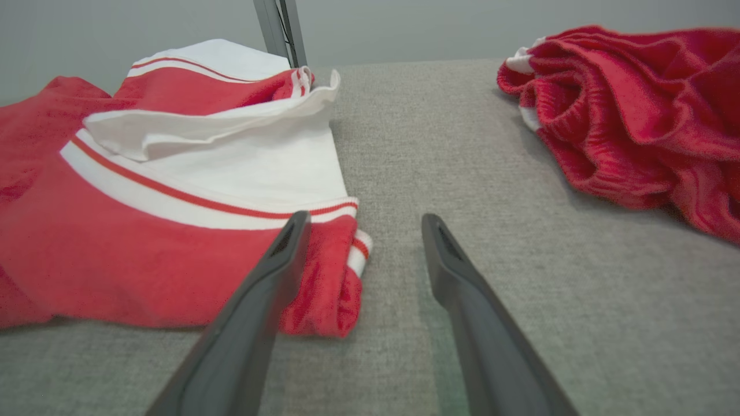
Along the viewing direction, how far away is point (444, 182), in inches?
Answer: 5.5 in
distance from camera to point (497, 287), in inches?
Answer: 4.1 in
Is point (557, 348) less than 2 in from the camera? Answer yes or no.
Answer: no
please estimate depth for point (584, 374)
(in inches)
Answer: 3.3 in
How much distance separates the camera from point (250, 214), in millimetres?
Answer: 118 mm
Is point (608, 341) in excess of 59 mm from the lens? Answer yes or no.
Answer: yes
